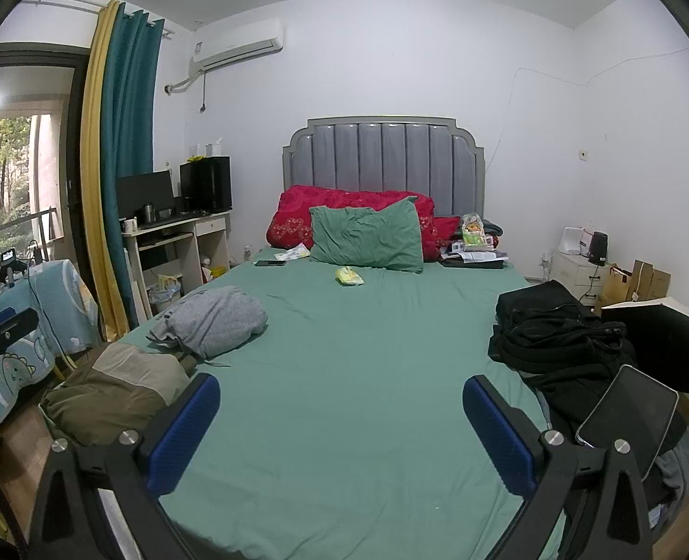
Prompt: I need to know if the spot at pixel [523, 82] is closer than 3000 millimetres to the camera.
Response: yes

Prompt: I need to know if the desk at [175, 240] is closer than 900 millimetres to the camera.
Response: no

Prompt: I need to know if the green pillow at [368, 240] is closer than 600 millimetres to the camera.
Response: no

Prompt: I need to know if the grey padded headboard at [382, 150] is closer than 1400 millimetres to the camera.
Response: no

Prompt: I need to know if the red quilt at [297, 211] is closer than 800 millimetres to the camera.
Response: no

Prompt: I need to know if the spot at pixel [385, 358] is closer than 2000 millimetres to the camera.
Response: yes

